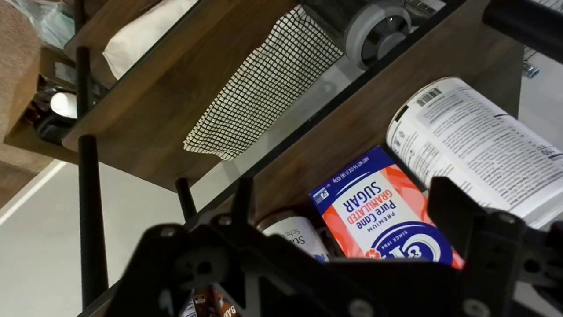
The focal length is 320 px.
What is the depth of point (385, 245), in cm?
30.5
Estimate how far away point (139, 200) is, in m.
1.04
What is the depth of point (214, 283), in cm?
11.9
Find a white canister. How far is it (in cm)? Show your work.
Location: (474, 145)
Endpoints: (403, 105), (543, 204)
Size in pixels = sqrt((543 - 403)**2 + (204 - 105)**2) = 171 px
Actual size ~ 14.2 cm
Distance = focal length * actual size / size in pixels = 320 * 14.2 / 171 = 26.6 cm
